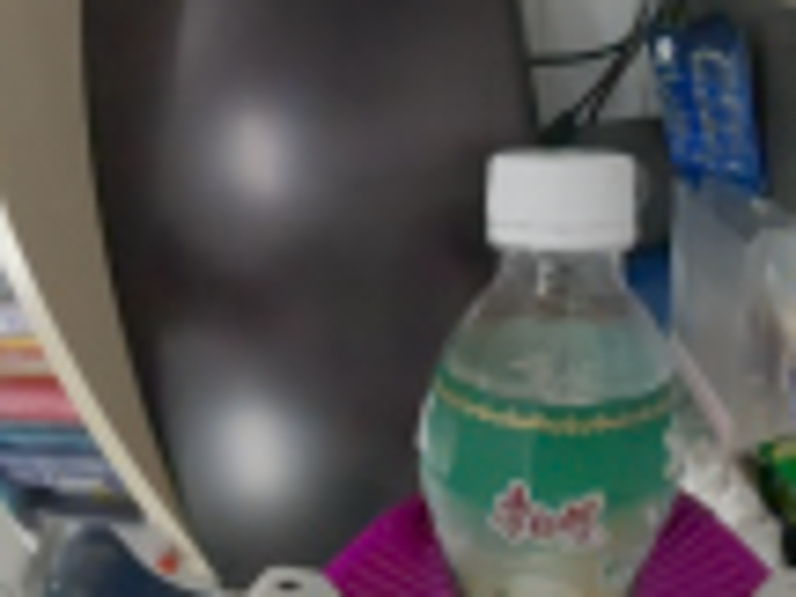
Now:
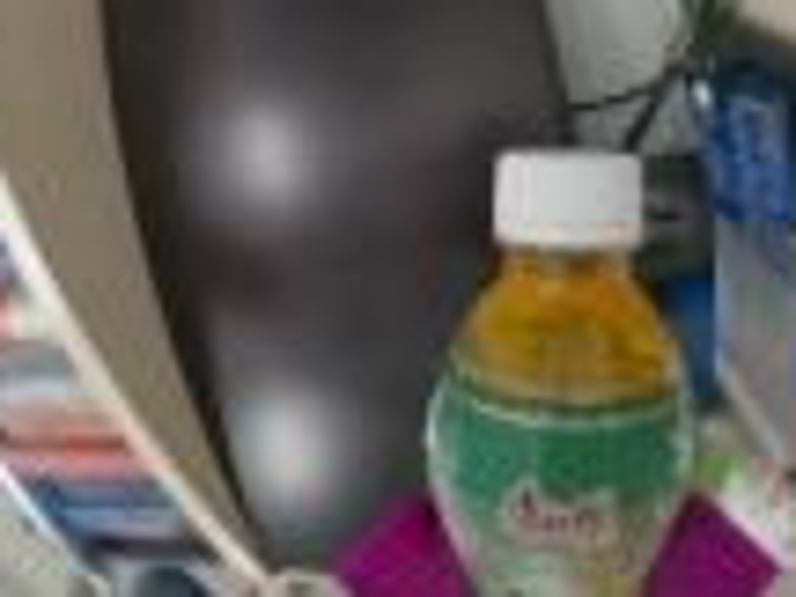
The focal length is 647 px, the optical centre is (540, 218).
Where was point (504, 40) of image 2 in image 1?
out of view
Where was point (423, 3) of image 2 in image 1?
out of view
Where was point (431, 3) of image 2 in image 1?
out of view
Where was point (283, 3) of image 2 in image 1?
out of view
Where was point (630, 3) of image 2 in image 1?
out of view
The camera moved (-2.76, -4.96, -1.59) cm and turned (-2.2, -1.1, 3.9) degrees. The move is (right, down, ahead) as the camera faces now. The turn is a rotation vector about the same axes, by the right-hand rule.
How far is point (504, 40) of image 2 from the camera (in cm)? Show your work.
Same point in image 1: out of view, so can't triangulate
Depth ~ 41.0 cm
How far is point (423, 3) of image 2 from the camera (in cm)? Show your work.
Same point in image 1: out of view, so can't triangulate
Depth ~ 40.0 cm
